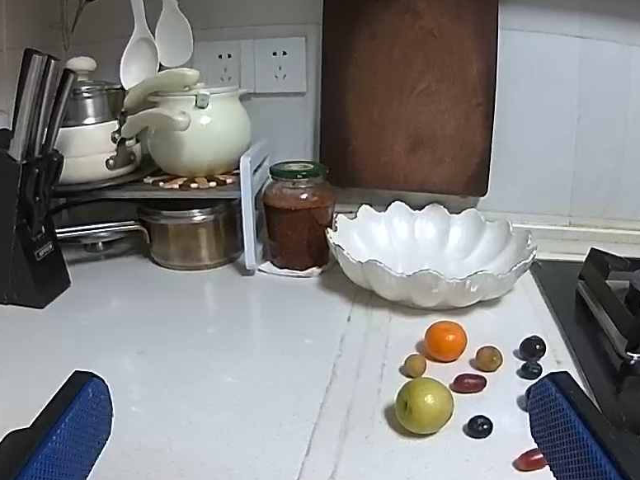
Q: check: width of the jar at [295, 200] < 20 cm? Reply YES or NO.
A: YES
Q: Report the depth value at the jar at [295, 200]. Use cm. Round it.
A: 69
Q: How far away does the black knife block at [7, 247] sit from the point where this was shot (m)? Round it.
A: 0.57
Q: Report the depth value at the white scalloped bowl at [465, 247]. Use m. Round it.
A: 0.76
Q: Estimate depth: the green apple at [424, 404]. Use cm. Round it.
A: 39
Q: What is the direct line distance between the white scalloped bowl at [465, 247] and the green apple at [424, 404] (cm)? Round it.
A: 42
